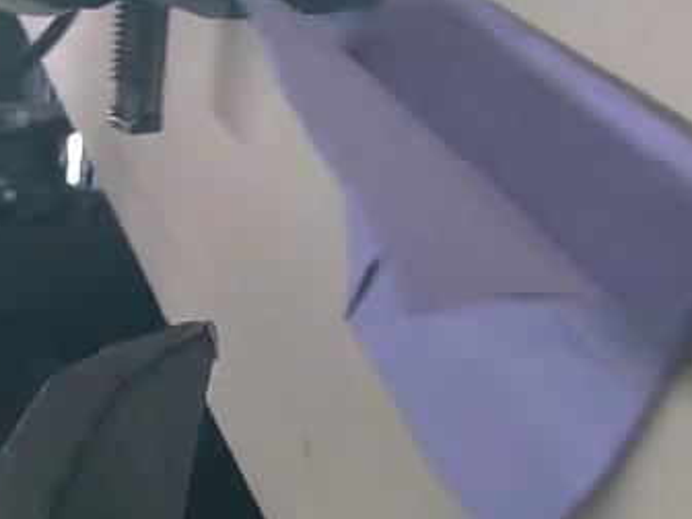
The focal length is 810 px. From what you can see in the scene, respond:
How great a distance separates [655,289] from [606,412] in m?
0.023

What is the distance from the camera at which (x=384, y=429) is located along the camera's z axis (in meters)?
0.187

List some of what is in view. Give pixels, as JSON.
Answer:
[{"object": "paper", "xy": [532, 239]}]

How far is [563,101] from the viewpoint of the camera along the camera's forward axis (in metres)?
0.133

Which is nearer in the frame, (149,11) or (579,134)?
(579,134)

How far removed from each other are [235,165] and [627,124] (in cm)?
15.4

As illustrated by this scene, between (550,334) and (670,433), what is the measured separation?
27 millimetres

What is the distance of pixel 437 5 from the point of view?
0.163 meters

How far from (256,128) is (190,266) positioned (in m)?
0.074

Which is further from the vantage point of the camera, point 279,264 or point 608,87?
point 279,264

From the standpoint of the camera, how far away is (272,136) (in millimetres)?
230

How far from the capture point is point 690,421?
0.115 metres

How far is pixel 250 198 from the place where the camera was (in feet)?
0.811

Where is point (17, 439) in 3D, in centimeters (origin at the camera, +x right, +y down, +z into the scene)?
(-2.8, 1.6, 7.3)

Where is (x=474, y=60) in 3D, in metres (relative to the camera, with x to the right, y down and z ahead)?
(0.025, -0.038, 0.154)

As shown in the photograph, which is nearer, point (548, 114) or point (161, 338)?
point (161, 338)

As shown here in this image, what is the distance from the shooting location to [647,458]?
12.3 cm

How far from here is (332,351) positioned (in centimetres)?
20.7
